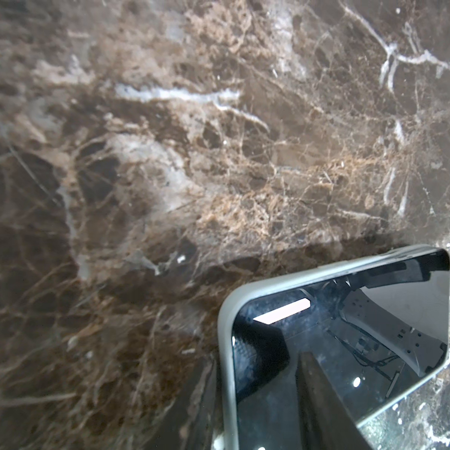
measured fingertip distance to the pale grey rubbery phone case at column 276, row 285 - 3 cm
